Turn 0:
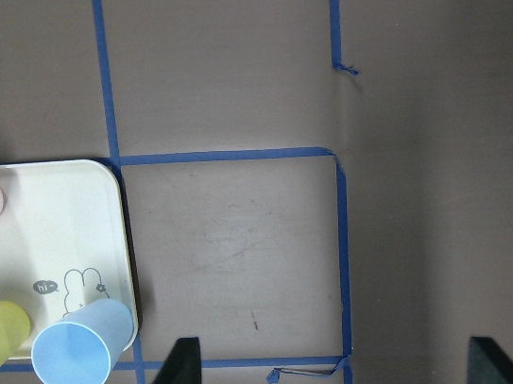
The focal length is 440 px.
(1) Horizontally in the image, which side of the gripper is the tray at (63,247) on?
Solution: Left.
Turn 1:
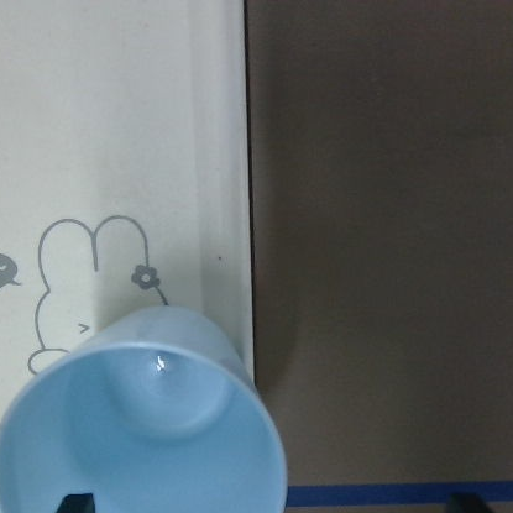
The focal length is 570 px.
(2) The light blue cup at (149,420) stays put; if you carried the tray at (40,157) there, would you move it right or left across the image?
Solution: Right.
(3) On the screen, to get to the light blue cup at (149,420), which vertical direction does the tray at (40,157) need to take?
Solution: Down.
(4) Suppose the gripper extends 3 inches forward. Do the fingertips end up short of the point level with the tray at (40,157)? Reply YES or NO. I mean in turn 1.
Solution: NO.
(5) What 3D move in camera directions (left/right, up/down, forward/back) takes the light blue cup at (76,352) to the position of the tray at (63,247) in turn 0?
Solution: Left: 0.9 inches, up: 4.3 inches, forward: 0.7 inches.
